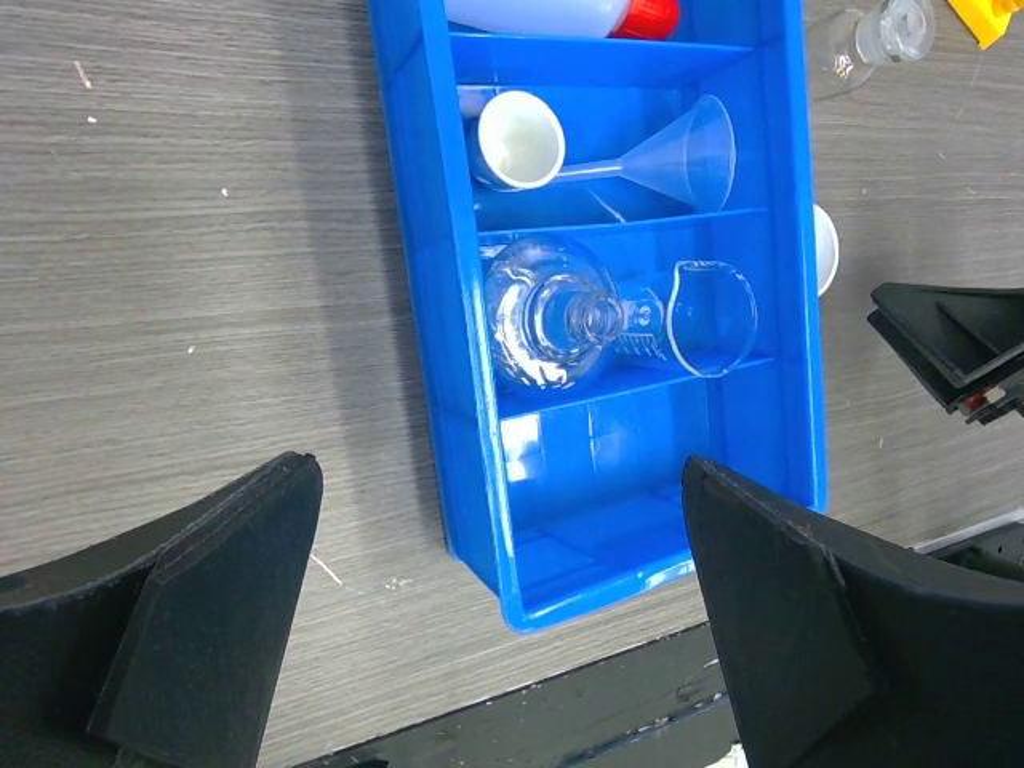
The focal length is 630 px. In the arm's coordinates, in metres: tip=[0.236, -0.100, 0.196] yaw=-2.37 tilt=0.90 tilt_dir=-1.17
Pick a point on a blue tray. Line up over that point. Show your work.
Blue tray: pixel (560, 484)
Going straight down, the gripper lands at: (350, 403)
Gap right in the image ~ 0.120 m
Gap up in the image ~ -0.051 m
Image right, in the arm's axes = (cos(yaw), sin(yaw)) = (cos(-2.37), sin(-2.37)) = (-0.717, -0.697)
Image up, in the arm's axes = (-sin(yaw), cos(yaw)) = (0.697, -0.717)
Move = gap right * image right + gap up * image up = 0.120 * (-0.717, -0.697) + (-0.051) * (0.697, -0.717) = (-0.122, -0.047) m
New position = tip + move = (0.236, -0.100) + (-0.122, -0.047) = (0.114, -0.147) m
Length of the move = sqrt((-0.122)**2 + (-0.047)**2) = 0.131 m
Lined up before moving (within 0.02 m)? 0.131 >= 0.02, so no
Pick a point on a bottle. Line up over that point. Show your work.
Bottle: pixel (852, 40)
Going straight down, the gripper lands at: (350, 403)
Gap right in the image ~ 0.267 m
Gap up in the image ~ 0.202 m
Image right, in the arm's axes = (cos(yaw), sin(yaw)) = (cos(-2.37), sin(-2.37)) = (-0.717, -0.697)
Image up, in the arm's axes = (-sin(yaw), cos(yaw)) = (0.697, -0.717)
Move = gap right * image right + gap up * image up = 0.267 * (-0.717, -0.697) + 0.202 * (0.697, -0.717) = (-0.051, -0.331) m
New position = tip + move = (0.236, -0.100) + (-0.051, -0.331) = (0.185, -0.431) m
Length of the move = sqrt((-0.051)**2 + (-0.331)**2) = 0.335 m
Lined up before moving (within 0.02 m)? 0.335 >= 0.02, so no
